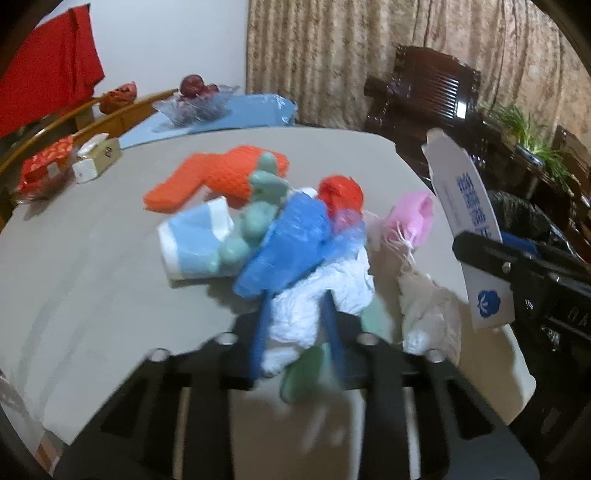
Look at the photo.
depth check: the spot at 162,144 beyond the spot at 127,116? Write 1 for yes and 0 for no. 0
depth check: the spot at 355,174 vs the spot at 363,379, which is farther the spot at 355,174
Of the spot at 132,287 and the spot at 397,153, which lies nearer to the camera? the spot at 132,287
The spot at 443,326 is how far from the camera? 12.3 centimetres
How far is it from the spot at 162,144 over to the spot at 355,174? 44.6 centimetres
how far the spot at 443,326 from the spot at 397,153 127.7 centimetres
